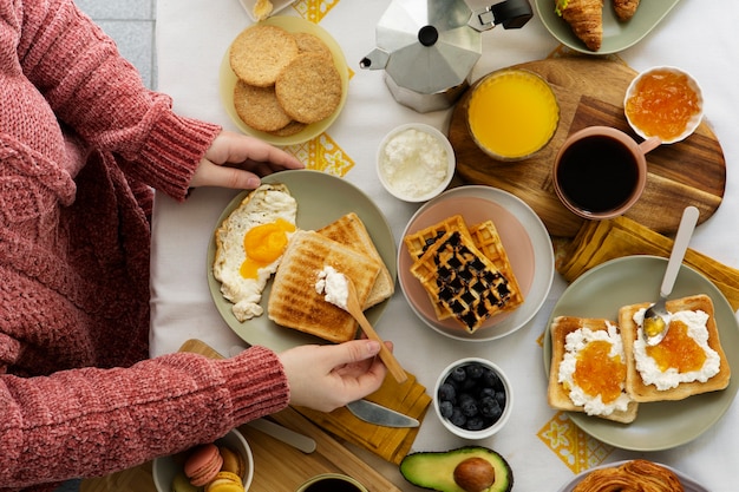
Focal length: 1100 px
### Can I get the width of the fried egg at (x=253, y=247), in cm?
Maybe 7.4 centimeters.

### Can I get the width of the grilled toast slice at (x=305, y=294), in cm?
Maybe 10.2 centimeters.

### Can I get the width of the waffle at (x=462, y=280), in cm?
Maybe 6.7 centimeters.

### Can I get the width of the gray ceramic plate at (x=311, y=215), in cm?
Maybe 20.2 centimeters.

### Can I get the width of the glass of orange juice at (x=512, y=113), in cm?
Maybe 9.7 centimeters.

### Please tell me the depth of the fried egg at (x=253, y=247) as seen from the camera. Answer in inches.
I'd estimate 46.4 inches.

